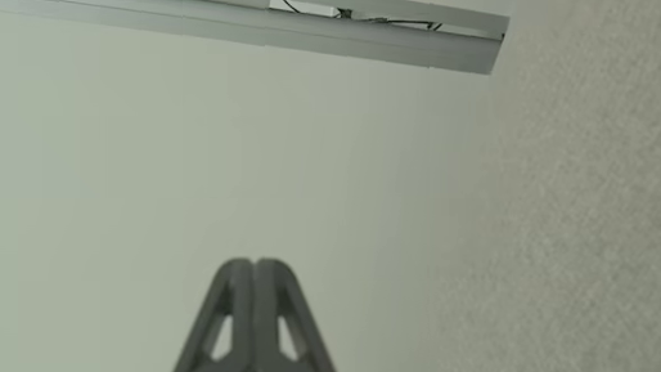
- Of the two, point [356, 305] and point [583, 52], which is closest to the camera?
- Point [583, 52].
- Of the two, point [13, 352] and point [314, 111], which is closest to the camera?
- Point [314, 111].
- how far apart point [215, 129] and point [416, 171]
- 244 mm.
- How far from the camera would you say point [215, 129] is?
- 728 mm.
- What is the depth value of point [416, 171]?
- 777 mm.
